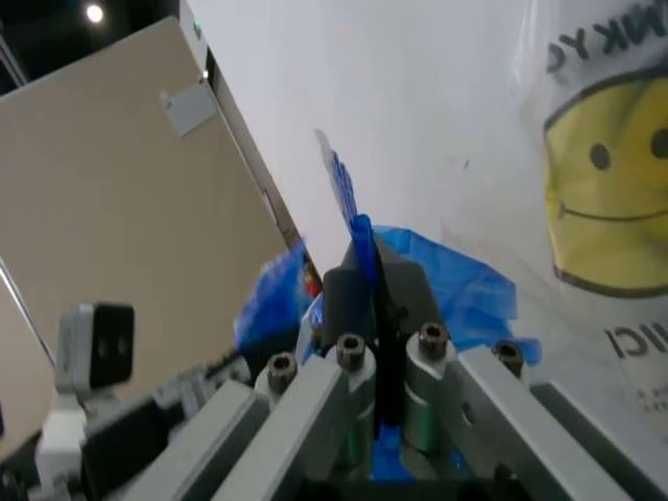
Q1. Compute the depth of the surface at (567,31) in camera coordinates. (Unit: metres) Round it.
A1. It's 0.24 metres away.

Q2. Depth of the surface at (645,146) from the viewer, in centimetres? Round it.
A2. About 23 centimetres.

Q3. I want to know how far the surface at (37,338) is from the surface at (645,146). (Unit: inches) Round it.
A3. I get 93 inches.

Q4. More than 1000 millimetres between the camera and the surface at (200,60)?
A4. yes

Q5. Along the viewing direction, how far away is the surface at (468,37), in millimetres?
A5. Around 374 millimetres.

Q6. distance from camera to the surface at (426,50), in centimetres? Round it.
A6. Roughly 42 centimetres.

